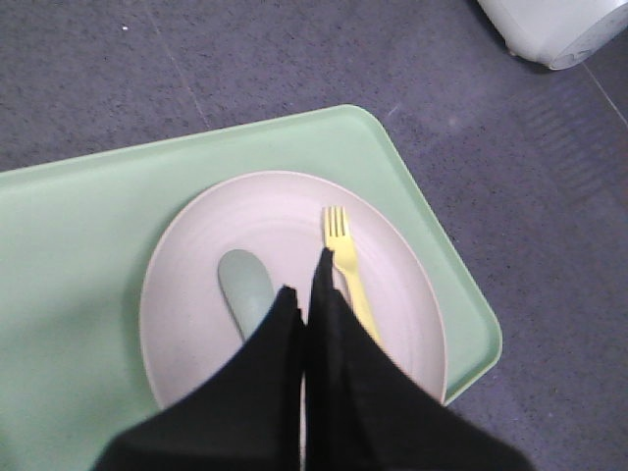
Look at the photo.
The nearer to the camera, of point (377,227) and point (54,229), is point (54,229).
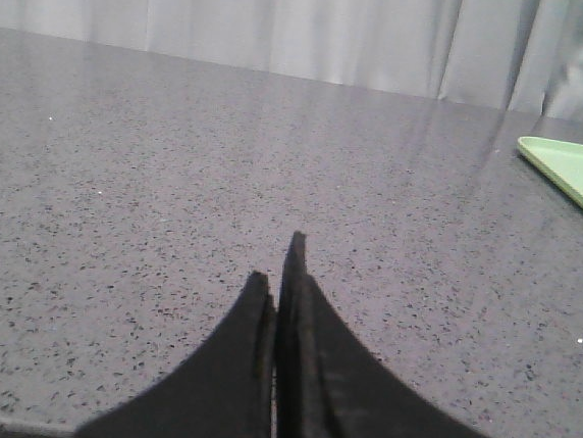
The nearer to the camera, of point (512,214) and point (91,428), is point (91,428).
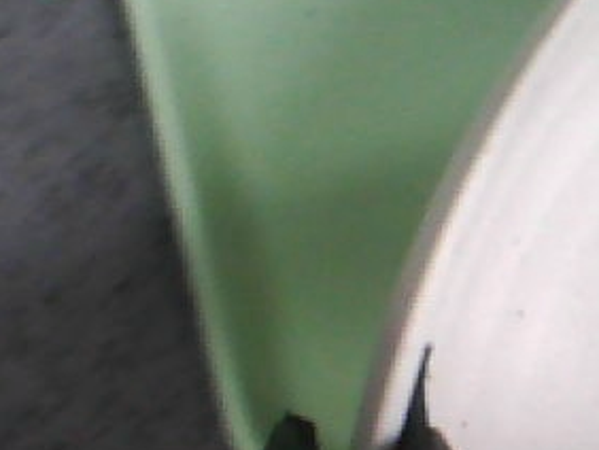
The nearer to the camera, of point (512,181) and point (385,425), is point (385,425).
